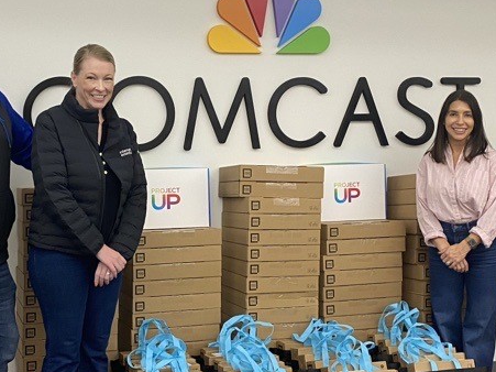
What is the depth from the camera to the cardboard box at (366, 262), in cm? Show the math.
Edges: (322, 263), (402, 259)
Real span across the view ≈ 36.4 cm
Span in the image = √((402 - 322)² + (263 - 259)²) = 80 px
Focal length ≈ 770 px
Distance from the camera = focal length × real span / span in the image = 770 × 36.4 / 80 = 350.4 cm
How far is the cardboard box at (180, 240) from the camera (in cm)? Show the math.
Edges: (141, 240), (221, 235)
Real span across the view ≈ 33.2 cm
Span in the image = √((221 - 141)² + (240 - 235)²) = 80 px
Distance from the camera = focal length × real span / span in the image = 770 × 33.2 / 80 = 319.6 cm
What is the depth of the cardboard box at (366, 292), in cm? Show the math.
Edges: (320, 292), (401, 290)
Real span across the view ≈ 36.7 cm
Span in the image = √((401 - 320)² + (292 - 290)²) = 81 px
Distance from the camera = focal length × real span / span in the image = 770 × 36.7 / 81 = 348.9 cm
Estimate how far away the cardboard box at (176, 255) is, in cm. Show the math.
Edges: (134, 256), (221, 252)
Real span across the view ≈ 35.8 cm
Span in the image = √((221 - 134)² + (256 - 252)²) = 87 px
Distance from the camera = focal length × real span / span in the image = 770 × 35.8 / 87 = 316.9 cm
